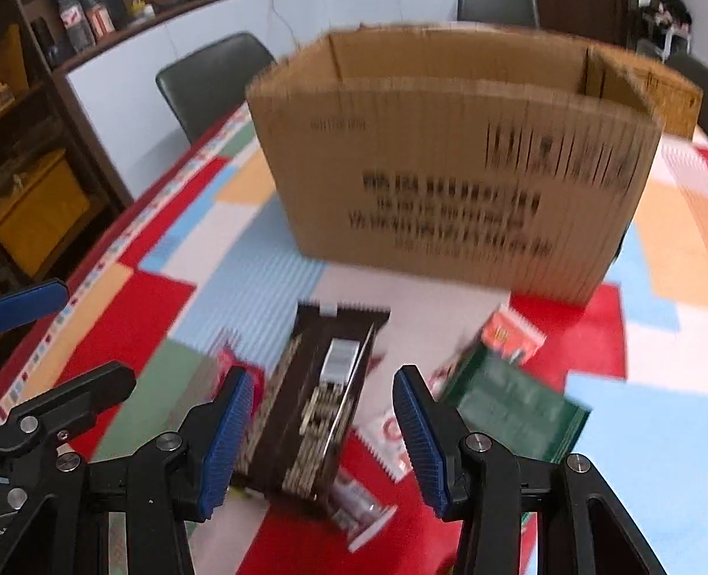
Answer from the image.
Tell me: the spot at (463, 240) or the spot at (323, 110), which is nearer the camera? the spot at (323, 110)
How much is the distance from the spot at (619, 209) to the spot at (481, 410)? 133 mm
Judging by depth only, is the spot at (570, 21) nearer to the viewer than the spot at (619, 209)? no
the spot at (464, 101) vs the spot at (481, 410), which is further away the spot at (481, 410)
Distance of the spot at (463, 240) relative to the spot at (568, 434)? 136 mm
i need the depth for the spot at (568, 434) 166 mm
